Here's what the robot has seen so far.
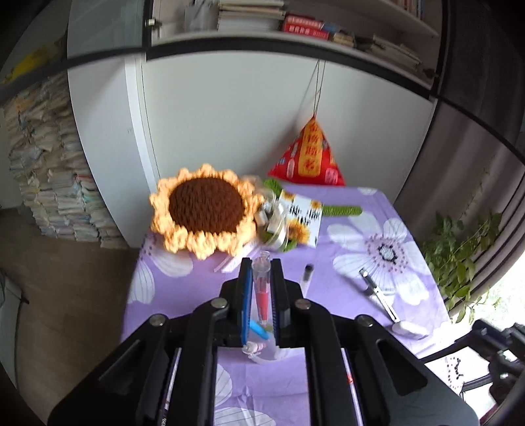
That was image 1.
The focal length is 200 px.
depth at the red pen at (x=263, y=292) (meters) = 0.124
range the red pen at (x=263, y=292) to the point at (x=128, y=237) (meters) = 0.882
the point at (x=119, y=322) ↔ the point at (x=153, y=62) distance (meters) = 0.970
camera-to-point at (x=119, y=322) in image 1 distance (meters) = 0.604
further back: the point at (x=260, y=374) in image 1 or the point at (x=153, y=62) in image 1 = point at (x=153, y=62) in image 1
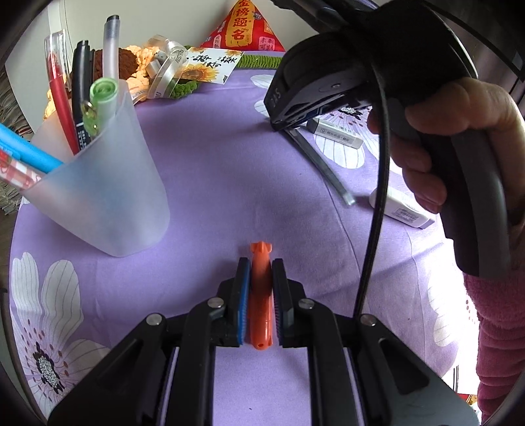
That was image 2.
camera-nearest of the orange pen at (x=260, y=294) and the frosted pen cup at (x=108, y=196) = frosted pen cup
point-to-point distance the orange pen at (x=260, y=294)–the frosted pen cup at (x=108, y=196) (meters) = 0.096
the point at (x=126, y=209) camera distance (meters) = 0.086
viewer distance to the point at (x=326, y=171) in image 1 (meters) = 0.513
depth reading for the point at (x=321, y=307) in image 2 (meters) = 0.076
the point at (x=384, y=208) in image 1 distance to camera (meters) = 0.457
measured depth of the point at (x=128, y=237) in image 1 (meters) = 0.757
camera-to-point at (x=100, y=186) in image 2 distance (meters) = 0.063
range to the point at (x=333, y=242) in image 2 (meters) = 0.146
